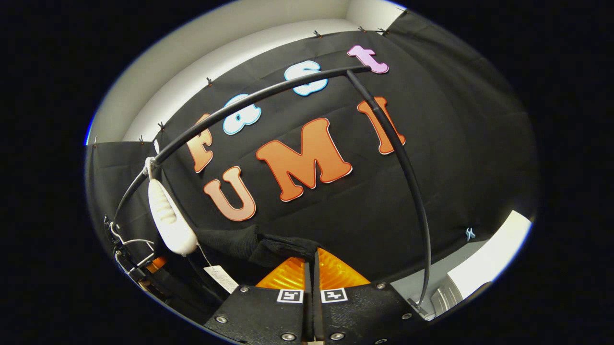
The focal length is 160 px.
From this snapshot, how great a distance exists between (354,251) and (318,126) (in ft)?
2.614

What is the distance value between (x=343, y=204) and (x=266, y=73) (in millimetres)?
945

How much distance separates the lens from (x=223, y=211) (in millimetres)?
791

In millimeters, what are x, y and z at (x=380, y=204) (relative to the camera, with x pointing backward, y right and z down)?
(-708, 366, 166)

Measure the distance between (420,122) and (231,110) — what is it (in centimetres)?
90.5

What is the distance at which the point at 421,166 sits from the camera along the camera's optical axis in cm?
66.9

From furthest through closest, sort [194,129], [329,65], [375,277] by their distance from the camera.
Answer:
[375,277] > [329,65] > [194,129]

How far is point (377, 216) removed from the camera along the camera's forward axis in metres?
0.715

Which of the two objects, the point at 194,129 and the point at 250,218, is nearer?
the point at 194,129

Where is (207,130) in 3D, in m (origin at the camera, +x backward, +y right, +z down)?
(-0.747, -0.617, -0.315)

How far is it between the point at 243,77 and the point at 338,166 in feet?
2.783

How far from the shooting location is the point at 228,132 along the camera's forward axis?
0.740 m

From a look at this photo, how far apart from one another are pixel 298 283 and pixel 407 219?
863 mm

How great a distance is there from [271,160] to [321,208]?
0.361 m

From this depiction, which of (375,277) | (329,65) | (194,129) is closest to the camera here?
(194,129)

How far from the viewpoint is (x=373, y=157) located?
2.259 ft

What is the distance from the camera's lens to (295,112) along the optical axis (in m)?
0.697

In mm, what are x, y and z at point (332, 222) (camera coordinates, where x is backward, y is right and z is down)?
(-737, 122, 270)

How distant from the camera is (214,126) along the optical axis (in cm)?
74.4

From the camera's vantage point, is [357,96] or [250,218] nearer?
[357,96]

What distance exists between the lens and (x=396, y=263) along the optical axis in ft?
2.449

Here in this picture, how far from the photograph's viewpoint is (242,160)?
0.742 meters
